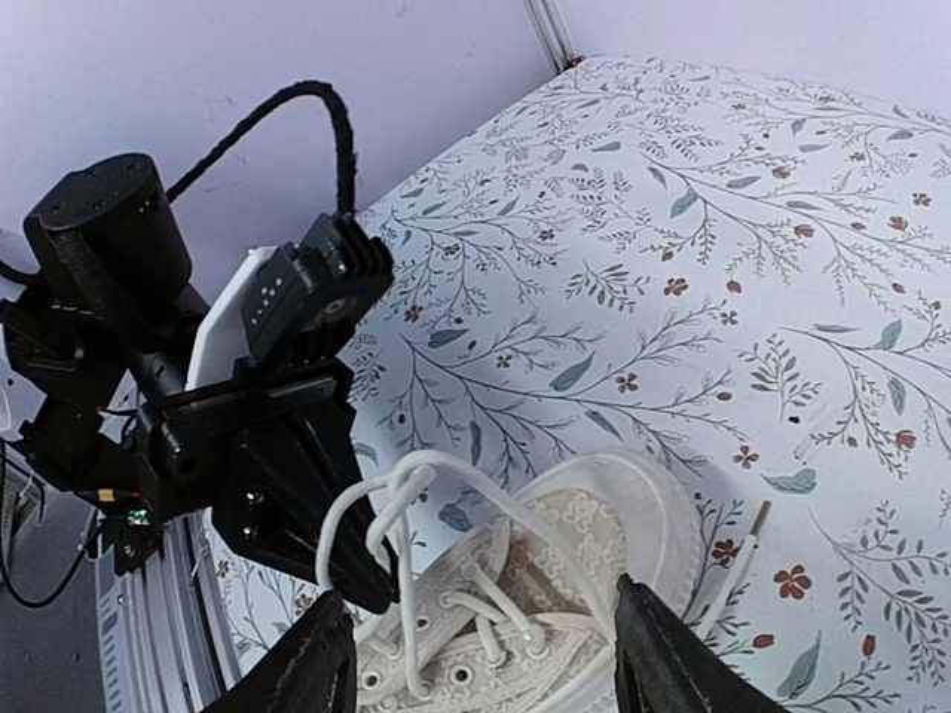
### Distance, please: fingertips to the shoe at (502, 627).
9.8 centimeters

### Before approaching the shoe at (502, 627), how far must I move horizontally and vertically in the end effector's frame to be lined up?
right 0.9 centimeters, down 8.3 centimeters

